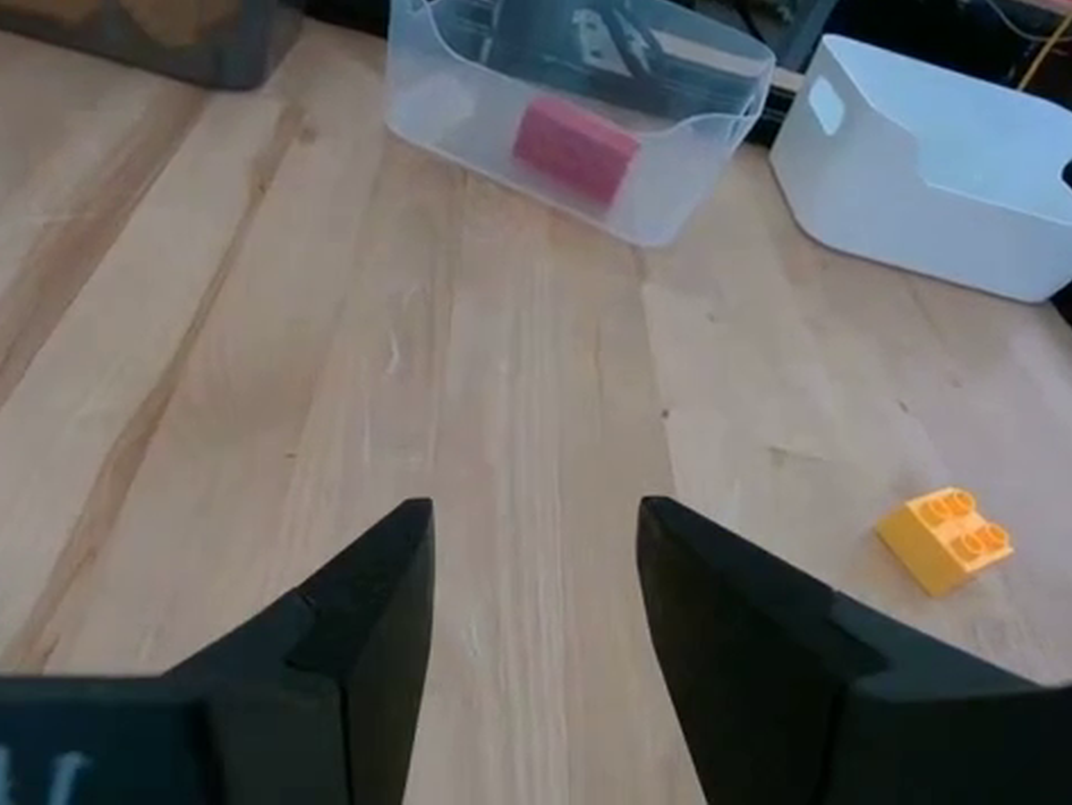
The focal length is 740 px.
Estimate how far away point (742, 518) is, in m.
0.262
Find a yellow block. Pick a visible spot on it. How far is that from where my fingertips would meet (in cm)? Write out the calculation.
Where the fingertips would meet: at (534, 527), depth ≈ 10.9 cm
Yellow block: at (946, 536), depth ≈ 25.7 cm
Ahead = object depth − fingertip depth = 25.7 − 10.9 = 14.8 cm
Right of the fingertips ≈ 15.9 cm
Down from the fingertips ≈ 2.9 cm
Total distance = √(ahead² + right² + down²) = √(14.8² + 15.9² + 2.9²) = 21.9 cm
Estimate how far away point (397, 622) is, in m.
0.076
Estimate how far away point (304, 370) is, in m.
0.257
